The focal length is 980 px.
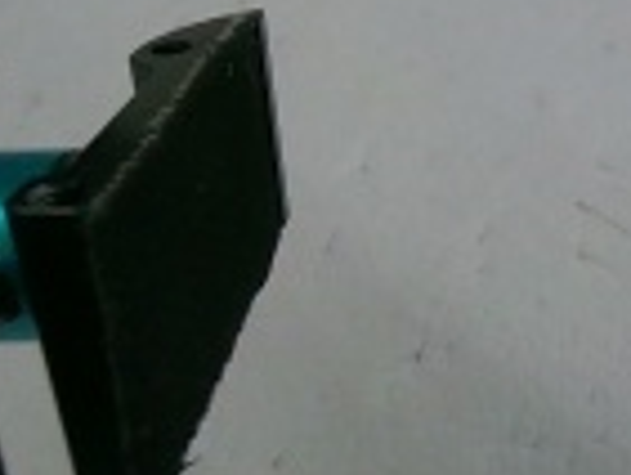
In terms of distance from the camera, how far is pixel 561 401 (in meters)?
0.16

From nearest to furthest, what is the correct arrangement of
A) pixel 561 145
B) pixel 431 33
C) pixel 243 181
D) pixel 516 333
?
pixel 243 181 < pixel 516 333 < pixel 561 145 < pixel 431 33

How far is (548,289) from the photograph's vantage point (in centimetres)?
17.1

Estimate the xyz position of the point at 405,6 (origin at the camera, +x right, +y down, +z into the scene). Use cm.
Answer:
(2.0, -5.1, 21.5)

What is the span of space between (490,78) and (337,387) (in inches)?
2.90

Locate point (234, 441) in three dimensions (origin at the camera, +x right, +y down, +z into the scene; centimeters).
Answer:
(-1.2, 3.2, 16.5)

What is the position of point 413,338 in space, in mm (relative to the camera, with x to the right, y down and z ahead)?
(17, 17, 171)

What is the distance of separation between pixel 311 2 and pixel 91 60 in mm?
47

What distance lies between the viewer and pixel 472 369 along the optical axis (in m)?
0.17

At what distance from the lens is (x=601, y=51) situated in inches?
7.91

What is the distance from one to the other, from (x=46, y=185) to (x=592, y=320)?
4.33 inches

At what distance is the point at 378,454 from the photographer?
0.526 ft

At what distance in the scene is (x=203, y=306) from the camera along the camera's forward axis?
96 millimetres

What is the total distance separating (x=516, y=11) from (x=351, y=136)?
0.05 meters

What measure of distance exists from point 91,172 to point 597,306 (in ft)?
0.36

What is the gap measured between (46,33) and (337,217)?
0.269ft

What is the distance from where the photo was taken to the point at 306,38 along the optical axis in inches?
8.41

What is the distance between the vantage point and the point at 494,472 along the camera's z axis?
0.15 m

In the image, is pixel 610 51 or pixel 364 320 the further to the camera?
pixel 610 51

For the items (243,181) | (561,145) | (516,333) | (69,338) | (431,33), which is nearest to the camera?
(69,338)

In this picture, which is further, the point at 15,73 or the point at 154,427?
the point at 15,73

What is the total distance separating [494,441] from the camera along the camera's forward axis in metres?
0.16

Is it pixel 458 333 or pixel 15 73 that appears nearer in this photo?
pixel 458 333
